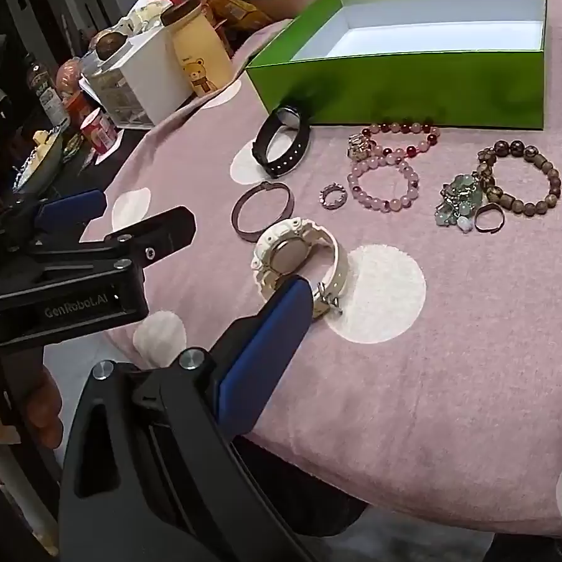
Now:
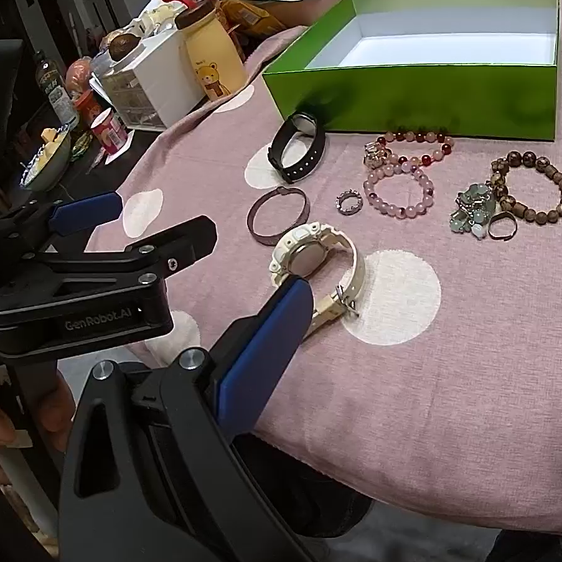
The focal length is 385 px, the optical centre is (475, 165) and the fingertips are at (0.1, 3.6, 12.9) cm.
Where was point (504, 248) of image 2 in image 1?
[491, 242]
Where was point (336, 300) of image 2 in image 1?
[318, 297]
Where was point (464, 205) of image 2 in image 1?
[449, 197]
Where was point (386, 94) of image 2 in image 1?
[370, 85]
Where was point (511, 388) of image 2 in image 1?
[499, 388]
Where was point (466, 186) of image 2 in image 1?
[452, 177]
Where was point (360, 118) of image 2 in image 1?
[345, 110]
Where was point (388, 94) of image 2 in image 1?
[372, 85]
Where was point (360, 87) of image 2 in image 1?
[345, 78]
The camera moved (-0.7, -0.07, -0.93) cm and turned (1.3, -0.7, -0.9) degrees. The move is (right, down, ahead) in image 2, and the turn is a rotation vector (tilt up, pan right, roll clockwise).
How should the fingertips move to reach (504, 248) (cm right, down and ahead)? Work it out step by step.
Match in image 1: (491, 242)
Lens distortion: small
With the camera's turn undone = (491, 242) rotated by (-1.3, 0.7, 0.9) degrees = (495, 251)
Parallax in x = 495 - 504 = -9 px, too small to triangulate
Depth ≈ 25.1 cm
Right of the camera = (x - centre x) · depth / focal length = (504 - 475) · 25.1 / 385 = 1.9 cm
Down from the camera = (y - centre y) · depth / focal length = (248 - 165) · 25.1 / 385 = 5.4 cm
From the fingertips = (right, down, depth) - fingertips = (1.9, 5.4, 25.1) - (0.1, 3.6, 12.9) = (1.8, 1.8, 12.2) cm
Is that point where the fingertips would close? no
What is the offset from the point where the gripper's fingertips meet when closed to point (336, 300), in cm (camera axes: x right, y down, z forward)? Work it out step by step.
Match in image 1: (318, 297)
Lens distortion: too large to triangulate
Depth ≈ 21.4 cm
Right of the camera ≈ -8.5 cm
Down from the camera ≈ 8.2 cm
From the fingertips = (right, down, depth) - fingertips = (-8.5, 8.2, 21.4) - (0.1, 3.6, 12.9) = (-8.6, 4.6, 8.5) cm
Is that point where the fingertips would close? no
